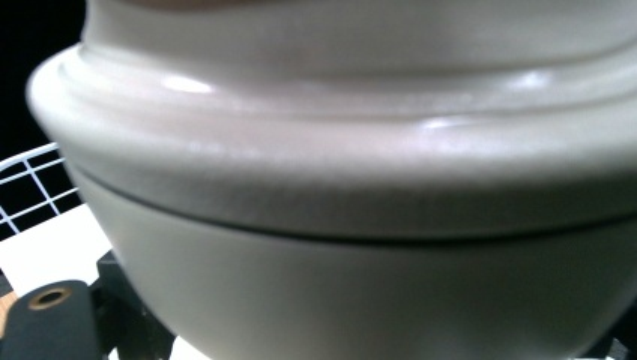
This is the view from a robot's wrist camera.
Query: The surface at (77, 258) to the surface at (24, 255), how far (m)? Leave out the unit.
Result: 0.035
Query: I'd like the distance from the camera to the surface at (24, 255). Give it in m. Leave out the unit.
Result: 0.209
Query: How much distance separates the camera from the surface at (77, 258) (m)? Leave out the unit.
Result: 0.207
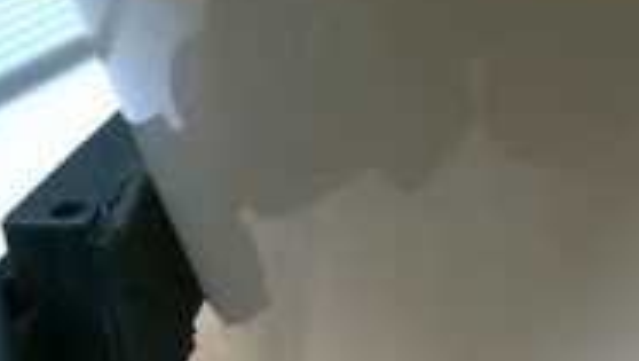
Query: The surface at (63, 152) to the surface at (156, 283), how far (m)? Leave out the unit.
Result: 0.202
Query: I'd like the distance from the camera to the surface at (359, 118). Give it in m. Leave out the unit.
Result: 0.048
Query: How much distance separates the camera from the surface at (63, 152) (m)? Leave out the unit.
Result: 0.273
